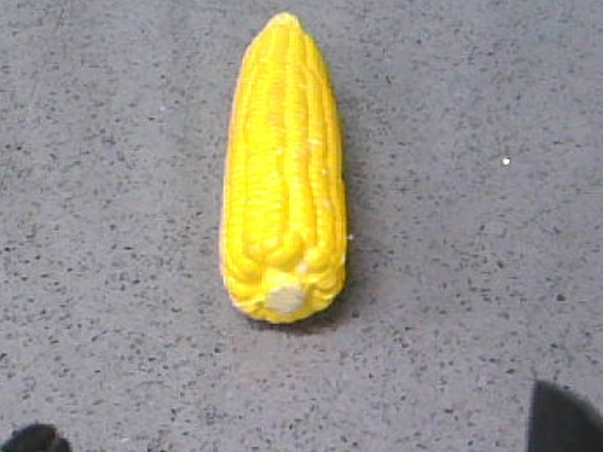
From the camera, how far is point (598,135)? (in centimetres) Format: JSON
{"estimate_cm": 40.5}
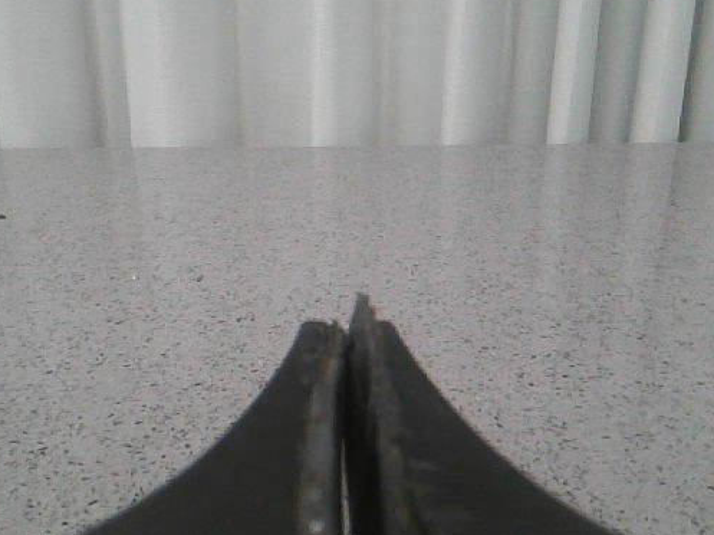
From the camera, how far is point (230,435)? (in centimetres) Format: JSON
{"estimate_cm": 8.3}
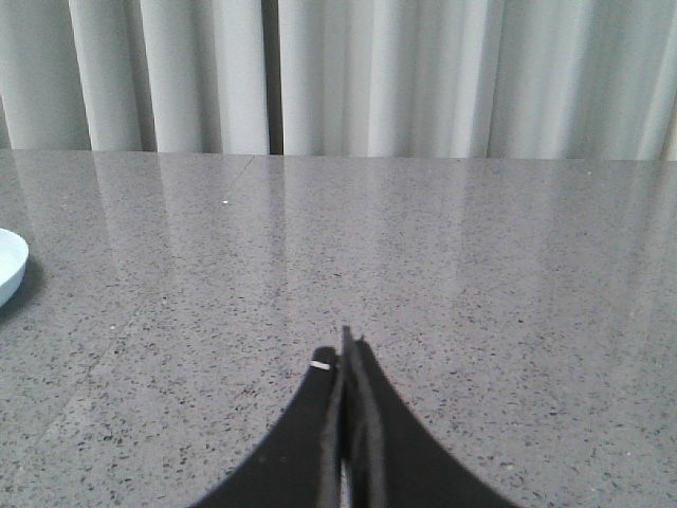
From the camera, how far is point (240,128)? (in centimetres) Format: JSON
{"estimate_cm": 70.7}
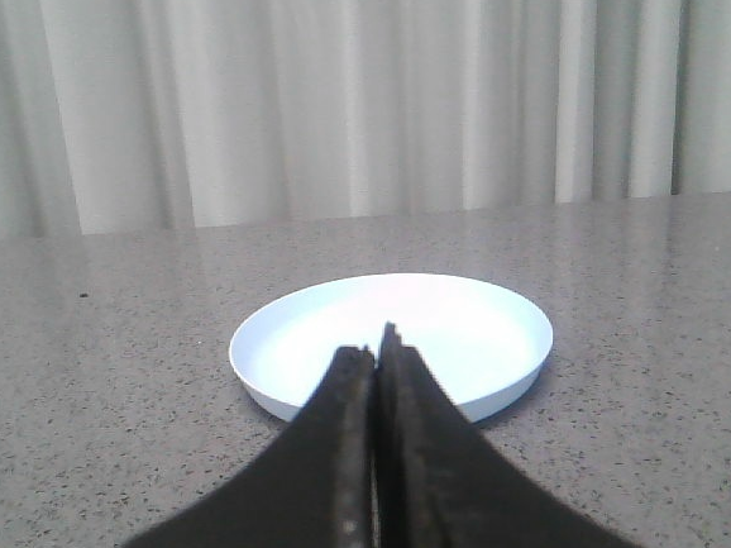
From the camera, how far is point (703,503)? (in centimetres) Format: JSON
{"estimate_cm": 24.2}
